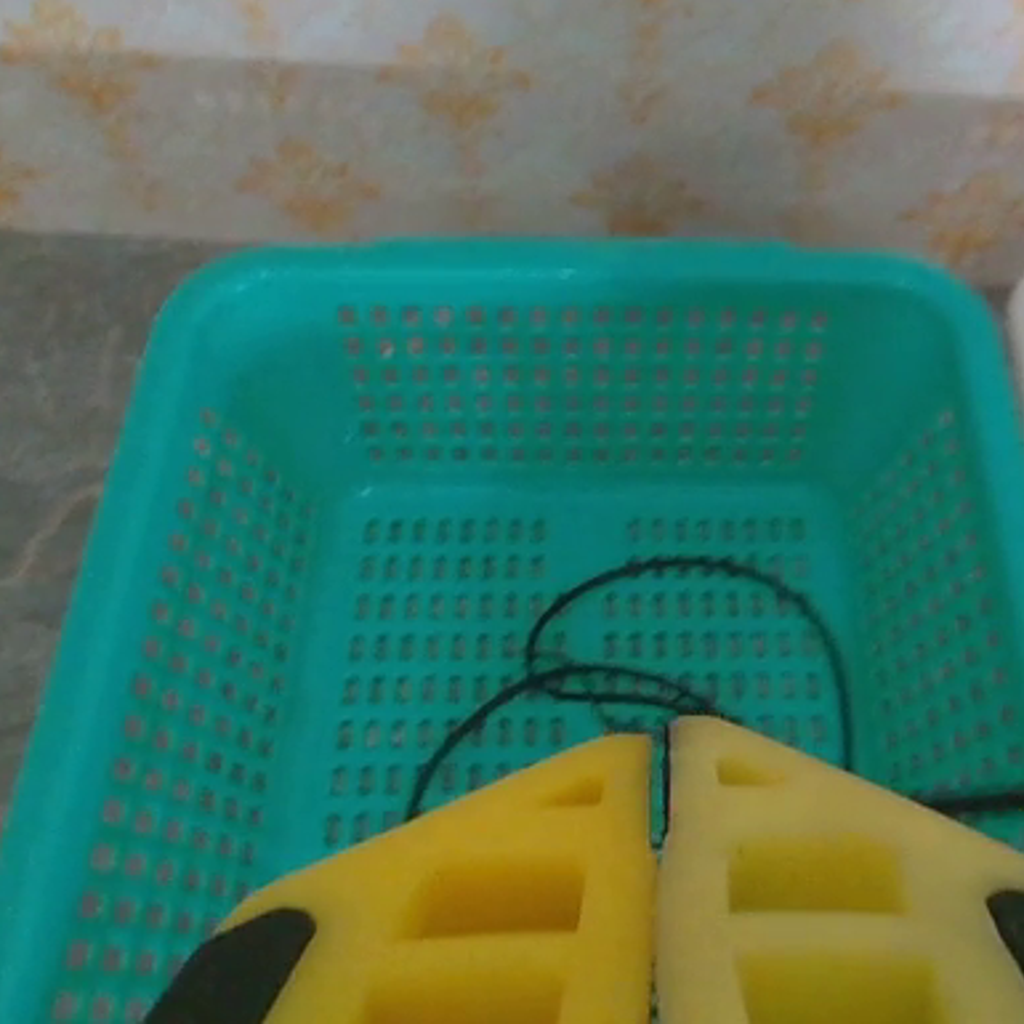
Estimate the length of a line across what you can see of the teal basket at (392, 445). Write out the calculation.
Physical size ≈ 27.1 cm
Edge pixels: (55, 671), (1016, 428)
Apparent size = √((1016 − 55)² + (671 − 428)²) = 991 px
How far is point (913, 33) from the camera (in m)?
0.376
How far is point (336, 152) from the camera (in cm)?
42.9
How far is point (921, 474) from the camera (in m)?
0.344
